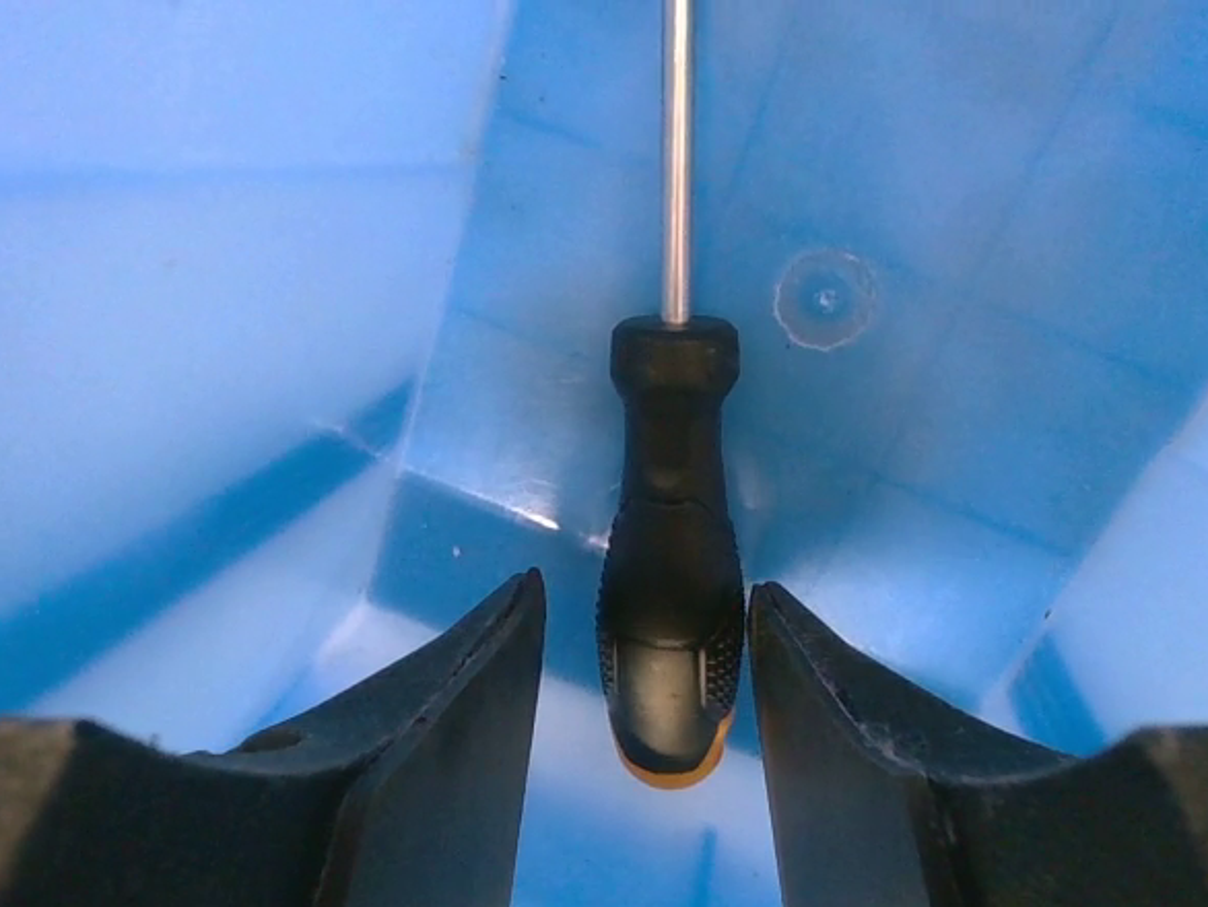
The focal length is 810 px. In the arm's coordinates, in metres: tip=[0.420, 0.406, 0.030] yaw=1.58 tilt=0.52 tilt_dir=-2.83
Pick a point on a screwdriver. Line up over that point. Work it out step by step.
Screwdriver: at (668, 516)
Going straight down, the gripper lands at: (644, 595)
Error right in the image ≈ 0.006 m
Error up in the image ≈ 0.021 m
Image right, in the arm's axes = (cos(yaw), sin(yaw)) = (cos(1.58), sin(1.58)) = (-0.009, 1.000)
Image up, in the arm's axes = (-sin(yaw), cos(yaw)) = (-1.000, -0.009)
Move = error right * image right + error up * image up = 0.006 * (-0.009, 1.000) + 0.021 * (-1.000, -0.009) = (-0.021, 0.006) m
New position = tip + move = (0.420, 0.406) + (-0.021, 0.006) = (0.399, 0.412) m
Distance to move = sqrt((-0.021)^2 + 0.006^2) = 0.022 m
Lined up before moving (within 0.02 m)? 0.022 >= 0.02, so no
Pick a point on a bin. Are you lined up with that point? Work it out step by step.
Bin: at (217, 289)
Going straight down, the gripper lands at: (644, 595)
Error right in the image ≈ -0.037 m
Error up in the image ≈ 0.060 m
Image right, in the arm's axes = (cos(yaw), sin(yaw)) = (cos(1.58), sin(1.58)) = (-0.009, 1.000)
Image up, in the arm's axes = (-sin(yaw), cos(yaw)) = (-1.000, -0.009)
Move = error right * image right + error up * image up = -0.037 * (-0.009, 1.000) + 0.060 * (-1.000, -0.009) = (-0.060, -0.038) m
New position = tip + move = (0.420, 0.406) + (-0.060, -0.038) = (0.360, 0.368) m
Distance to move = sqrt((-0.060)^2 + (-0.038)^2) = 0.071 m
Lined up (within 0.02 m)? 0.071 >= 0.02, so no
